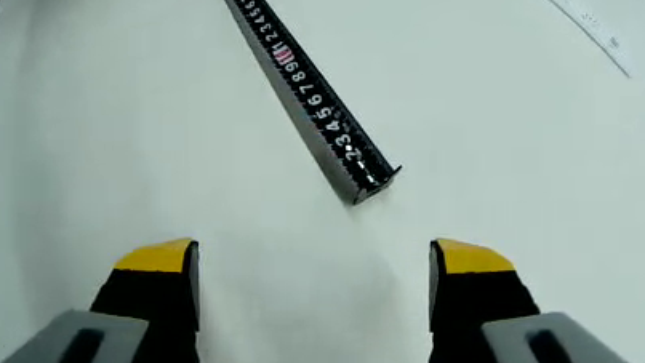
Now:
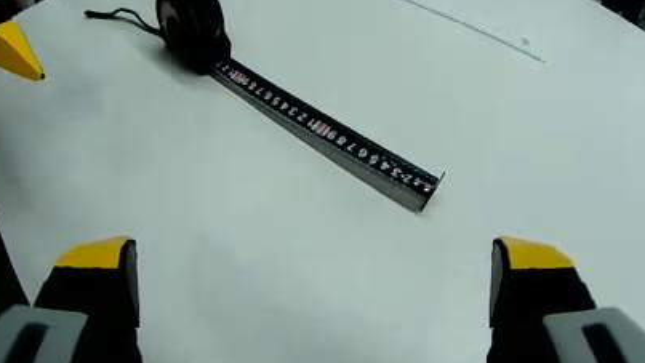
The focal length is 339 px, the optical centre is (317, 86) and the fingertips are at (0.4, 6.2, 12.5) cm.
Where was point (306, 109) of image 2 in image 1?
[279, 28]
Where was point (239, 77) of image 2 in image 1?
out of view
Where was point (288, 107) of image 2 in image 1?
[263, 22]
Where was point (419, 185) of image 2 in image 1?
[364, 170]
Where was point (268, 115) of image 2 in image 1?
[239, 26]
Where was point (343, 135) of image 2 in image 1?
[303, 70]
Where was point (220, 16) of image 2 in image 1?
out of view
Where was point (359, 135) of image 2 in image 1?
[321, 76]
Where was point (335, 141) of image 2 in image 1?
[290, 75]
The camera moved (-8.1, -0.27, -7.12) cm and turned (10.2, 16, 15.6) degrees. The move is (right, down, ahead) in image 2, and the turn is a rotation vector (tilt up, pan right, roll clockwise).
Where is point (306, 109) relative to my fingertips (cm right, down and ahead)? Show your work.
Same point in image 1: (279, 28)
Lens distortion: small
Corrected for the turn = (279, 28) rotated by (-10.2, -16, -15.6) degrees = (172, 113)
Disparity in x = 172 - 306 = -134 px
Pixels from centre = 172 - 317 = -145 px
Depth = (focal length × move right - pixels from centre × move ahead) / disparity = (339 × (-8.1) - (-145) × (-7.12)) / (-134) = (-2745.9 - 1032.4) / (-134) = -3778.3 / (-134) = 28.2 cm
Right of the camera = (x - centre x) × depth / focal length = (306 - 317) × 28.2 / 339 = -0.9 cm
Down from the camera = (y - centre y) × depth / focal length = (109 - 86) × 28.2 / 339 = 1.9 cm
Offset = (right, down, depth) - fingertips = (-0.9, 1.9, 28.2) - (0.4, 6.2, 12.5) = (-1.3, -4.3, 15.7) cm
Would the fingertips close on that exact spot? no
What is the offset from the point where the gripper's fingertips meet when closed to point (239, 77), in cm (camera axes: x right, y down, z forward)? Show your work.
Same point in image 1: out of view, so can't triangulate
Estimated depth ≈ 31.4 cm
Right of the camera ≈ -7.4 cm
Down from the camera ≈ -0.8 cm
Offset = (right, down, depth) - fingertips = (-7.4, -0.8, 31.4) - (0.4, 6.2, 12.5) = (-7.8, -7.0, 18.9) cm
Would the fingertips close on that exact spot? no
